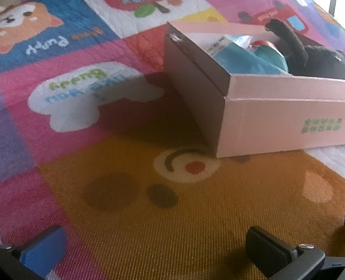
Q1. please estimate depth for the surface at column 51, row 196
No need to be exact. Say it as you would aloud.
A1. Seventeen centimetres

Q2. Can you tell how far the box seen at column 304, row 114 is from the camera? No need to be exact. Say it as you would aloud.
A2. Twenty-one centimetres

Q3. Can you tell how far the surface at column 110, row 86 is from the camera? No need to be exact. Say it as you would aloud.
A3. Thirty-two centimetres

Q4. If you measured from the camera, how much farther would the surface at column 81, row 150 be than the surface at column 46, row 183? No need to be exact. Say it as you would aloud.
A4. Three centimetres

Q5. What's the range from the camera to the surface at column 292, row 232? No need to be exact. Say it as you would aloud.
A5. Sixteen centimetres

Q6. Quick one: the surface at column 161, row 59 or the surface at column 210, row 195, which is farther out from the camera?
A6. The surface at column 161, row 59

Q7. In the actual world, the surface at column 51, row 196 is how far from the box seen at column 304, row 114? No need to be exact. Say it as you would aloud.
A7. Twenty centimetres

